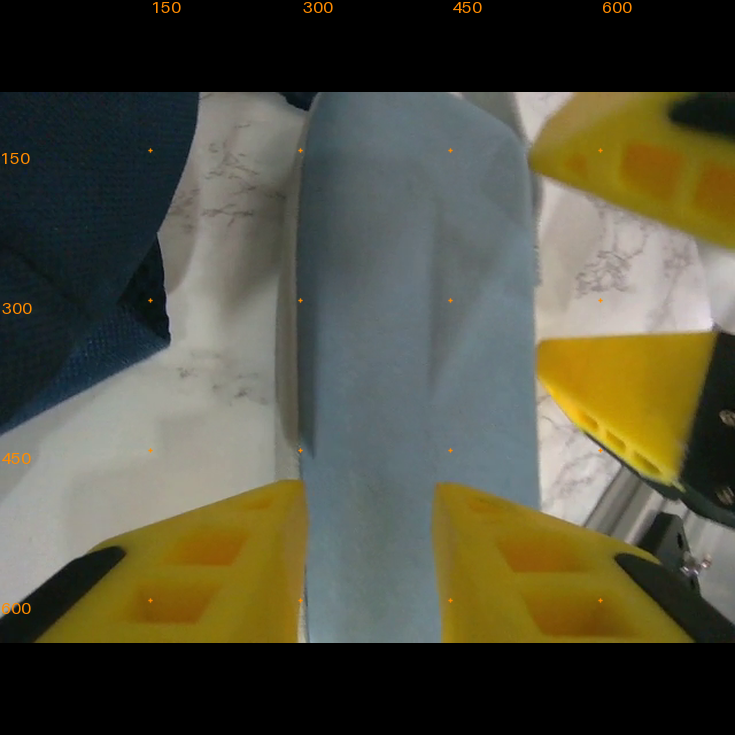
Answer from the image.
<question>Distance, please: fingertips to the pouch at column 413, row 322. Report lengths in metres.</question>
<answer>0.045 m</answer>
